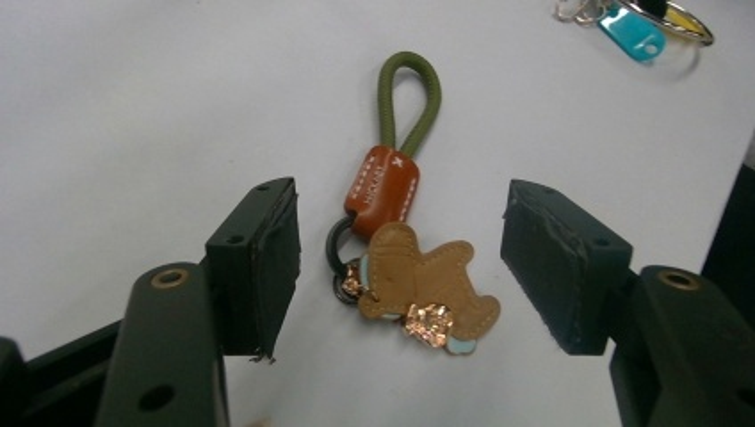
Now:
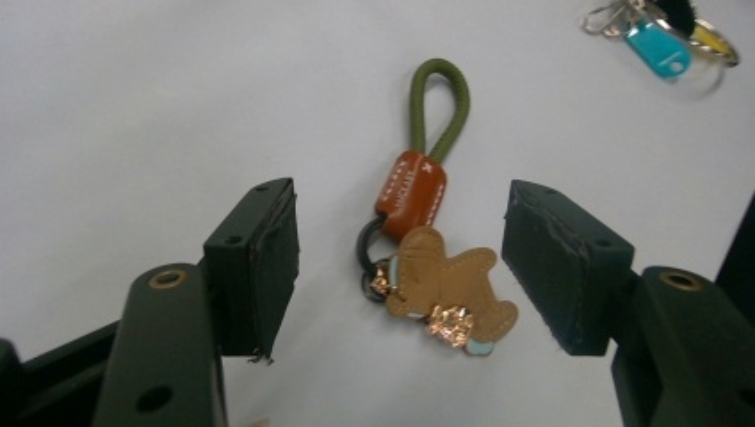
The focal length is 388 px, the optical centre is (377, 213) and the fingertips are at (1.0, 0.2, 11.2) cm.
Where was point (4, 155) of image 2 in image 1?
out of view
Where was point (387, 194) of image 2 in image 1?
[356, 192]
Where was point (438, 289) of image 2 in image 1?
[413, 287]
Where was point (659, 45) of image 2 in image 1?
[633, 29]
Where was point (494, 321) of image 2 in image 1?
[475, 317]
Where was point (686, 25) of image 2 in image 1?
[658, 8]
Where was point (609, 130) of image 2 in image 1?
[588, 116]
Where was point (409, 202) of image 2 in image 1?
[379, 198]
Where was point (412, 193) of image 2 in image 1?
[382, 188]
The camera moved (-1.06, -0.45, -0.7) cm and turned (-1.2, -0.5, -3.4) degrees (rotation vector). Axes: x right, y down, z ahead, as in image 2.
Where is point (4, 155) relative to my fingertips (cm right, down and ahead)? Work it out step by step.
In image 1: out of view, so can't triangulate
Depth by eye ≈ 14.4 cm
Right of the camera ≈ -14.0 cm
Down from the camera ≈ -2.2 cm
Offset = (right, down, depth) - fingertips = (-14.0, -2.2, 14.4) - (1.0, 0.2, 11.2) = (-15.0, -2.4, 3.2) cm
If I closed now, would that point be between the fingertips? no
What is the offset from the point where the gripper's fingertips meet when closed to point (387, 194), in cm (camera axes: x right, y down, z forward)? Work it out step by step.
In image 1: (356, 192)
Lens distortion: small
Corrected for the turn = (356, 192) rotated by (1.2, 0.5, 3.4) degrees = (361, 183)
Parallax in x = 361 - 387 = -26 px
Pixels from centre = 361 - 377 = -16 px
Depth = (focal length × move right - pixels from centre × move ahead) / parallax = (388 × (-1.06) - (-16) × (-0.7)) / (-26) = (-411.28 - 11.2) / (-26) = -422.48 / (-26) = 16.2 cm
Right of the camera = (x - centre x) × depth / focal length = (387 - 377) × 16.2 / 388 = 0.4 cm
Down from the camera = (y - centre y) × depth / focal length = (194 - 213) × 16.2 / 388 = -0.8 cm
Offset = (right, down, depth) - fingertips = (0.4, -0.8, 16.2) - (1.0, 0.2, 11.2) = (-0.6, -1.0, 5.0) cm
If I closed now, would that point be between the fingertips? no
